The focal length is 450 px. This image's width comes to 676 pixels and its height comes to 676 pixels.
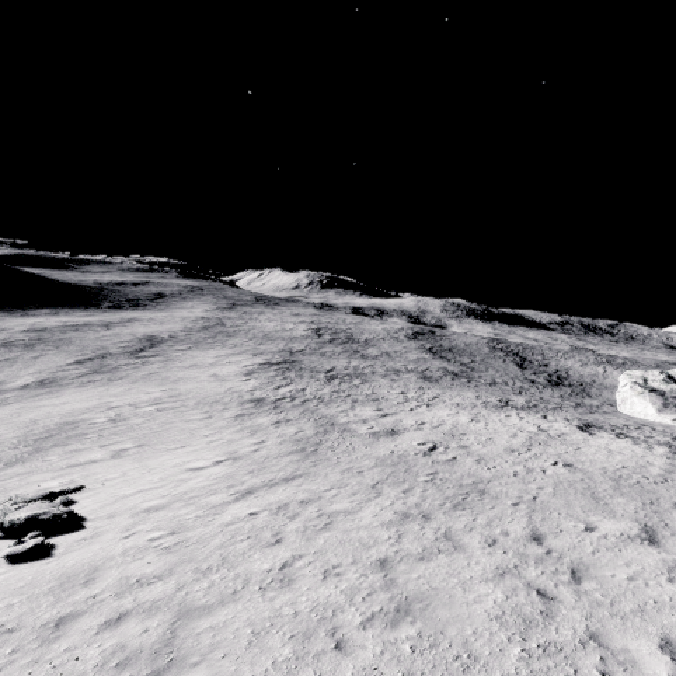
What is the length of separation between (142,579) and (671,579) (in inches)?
431

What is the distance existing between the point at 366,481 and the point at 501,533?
5429 mm

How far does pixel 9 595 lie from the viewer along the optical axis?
901 centimetres

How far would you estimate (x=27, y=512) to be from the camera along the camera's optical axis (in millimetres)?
13032

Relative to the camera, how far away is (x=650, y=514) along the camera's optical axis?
1246 cm

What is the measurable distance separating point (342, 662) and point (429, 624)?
171 centimetres

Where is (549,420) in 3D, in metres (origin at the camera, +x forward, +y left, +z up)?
(31.94, -15.34, -6.15)

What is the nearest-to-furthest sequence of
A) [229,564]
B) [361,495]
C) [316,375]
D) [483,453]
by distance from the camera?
[229,564] < [361,495] < [483,453] < [316,375]

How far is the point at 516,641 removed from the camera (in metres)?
6.77

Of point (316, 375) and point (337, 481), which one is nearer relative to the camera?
point (337, 481)

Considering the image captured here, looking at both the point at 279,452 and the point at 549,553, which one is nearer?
the point at 549,553

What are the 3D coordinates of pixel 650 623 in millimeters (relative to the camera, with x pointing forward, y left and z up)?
(7227, -5363, -4930)

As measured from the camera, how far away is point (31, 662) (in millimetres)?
6784

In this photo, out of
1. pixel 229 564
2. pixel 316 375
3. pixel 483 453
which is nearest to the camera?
pixel 229 564

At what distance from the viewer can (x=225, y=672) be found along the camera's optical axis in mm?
6290

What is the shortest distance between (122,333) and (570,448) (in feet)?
209

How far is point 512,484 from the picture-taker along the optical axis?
1511 centimetres

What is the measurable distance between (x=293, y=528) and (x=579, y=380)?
6683cm

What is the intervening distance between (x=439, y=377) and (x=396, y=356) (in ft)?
44.3

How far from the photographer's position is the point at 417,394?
41.3 m

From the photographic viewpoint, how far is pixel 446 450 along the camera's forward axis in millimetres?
20173

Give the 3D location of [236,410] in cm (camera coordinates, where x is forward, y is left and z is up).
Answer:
(3163, 719, -534)
